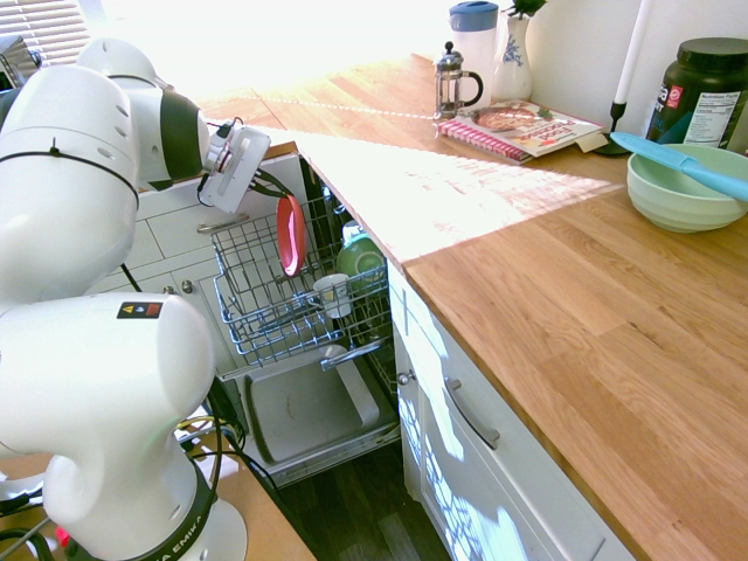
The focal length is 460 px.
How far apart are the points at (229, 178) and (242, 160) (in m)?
0.048
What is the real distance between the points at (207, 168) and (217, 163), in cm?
2.6
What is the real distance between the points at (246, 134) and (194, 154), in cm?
11.8
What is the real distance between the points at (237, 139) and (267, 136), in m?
0.063
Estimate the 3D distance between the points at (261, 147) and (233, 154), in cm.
6.3
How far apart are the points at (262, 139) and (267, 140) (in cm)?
1.0
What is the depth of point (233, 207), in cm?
102.5
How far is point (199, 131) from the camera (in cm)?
97.3
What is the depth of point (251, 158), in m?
1.015
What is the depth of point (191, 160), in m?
0.985
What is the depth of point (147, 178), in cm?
84.4
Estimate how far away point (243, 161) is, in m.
1.013
